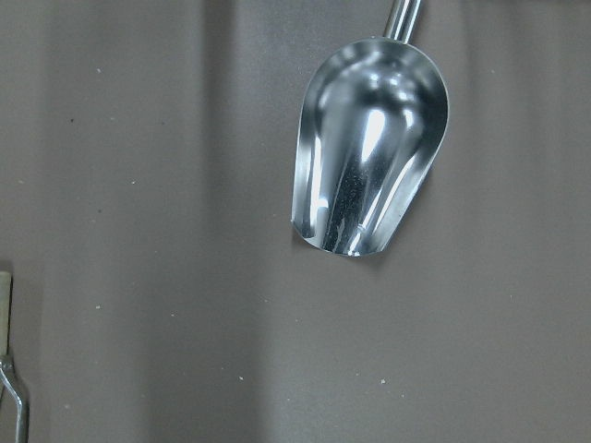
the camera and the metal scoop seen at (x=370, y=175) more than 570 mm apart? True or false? False.
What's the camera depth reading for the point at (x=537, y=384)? Around 310 mm.
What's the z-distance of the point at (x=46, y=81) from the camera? Around 328 mm.
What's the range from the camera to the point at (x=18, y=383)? Around 314 mm.
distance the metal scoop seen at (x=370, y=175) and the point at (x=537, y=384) Around 196 mm.
